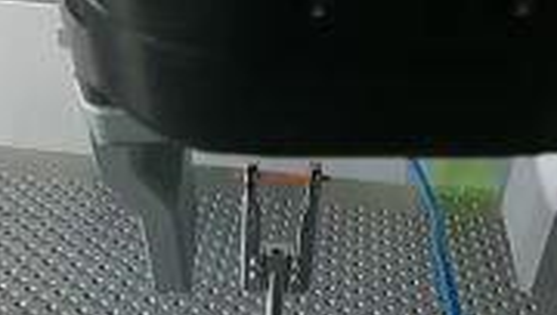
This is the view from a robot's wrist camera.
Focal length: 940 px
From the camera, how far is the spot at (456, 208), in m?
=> 0.793
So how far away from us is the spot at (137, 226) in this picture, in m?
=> 0.721
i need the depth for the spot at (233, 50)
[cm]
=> 8.6
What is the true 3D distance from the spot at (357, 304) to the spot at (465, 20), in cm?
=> 56.0
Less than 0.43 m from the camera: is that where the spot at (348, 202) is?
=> No
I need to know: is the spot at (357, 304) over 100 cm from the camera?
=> No
